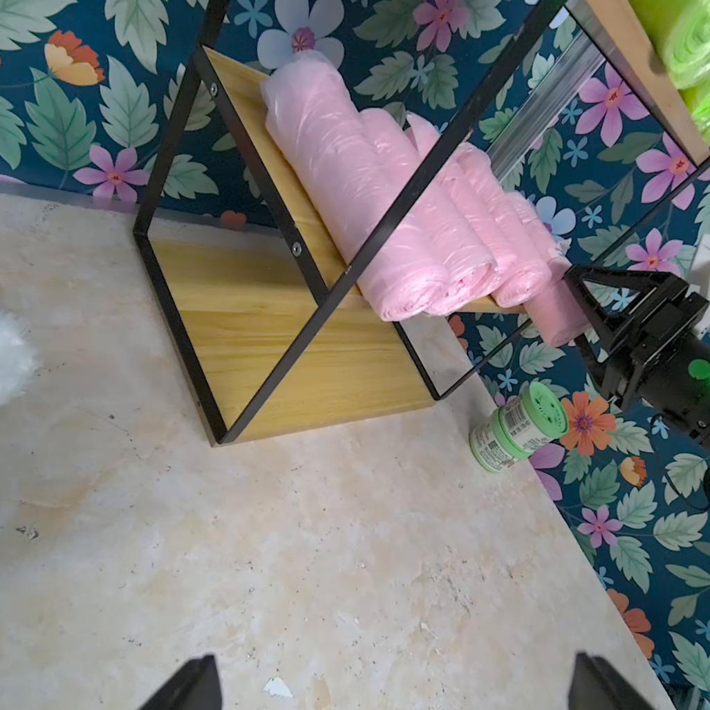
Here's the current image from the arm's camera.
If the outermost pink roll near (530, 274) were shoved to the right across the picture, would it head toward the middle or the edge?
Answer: the edge
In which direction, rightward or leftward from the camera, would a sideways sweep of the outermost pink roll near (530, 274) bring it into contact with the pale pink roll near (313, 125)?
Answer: leftward
